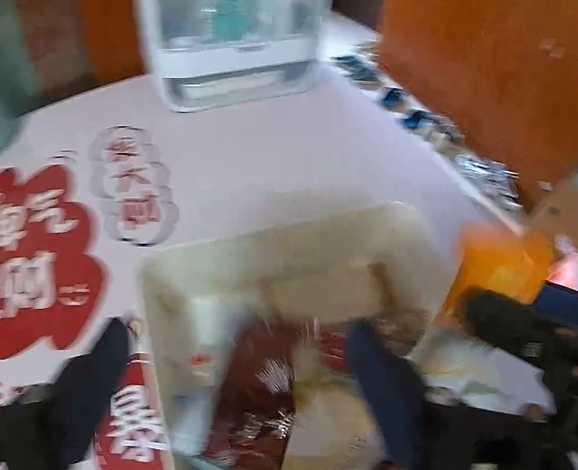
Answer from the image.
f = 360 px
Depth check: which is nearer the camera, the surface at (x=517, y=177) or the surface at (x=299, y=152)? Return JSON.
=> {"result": "surface at (x=299, y=152)"}
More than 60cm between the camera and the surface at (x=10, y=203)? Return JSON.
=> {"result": false}
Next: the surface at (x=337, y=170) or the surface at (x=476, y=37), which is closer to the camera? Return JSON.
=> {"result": "surface at (x=337, y=170)"}
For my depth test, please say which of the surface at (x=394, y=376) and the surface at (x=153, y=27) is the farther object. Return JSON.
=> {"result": "surface at (x=153, y=27)"}
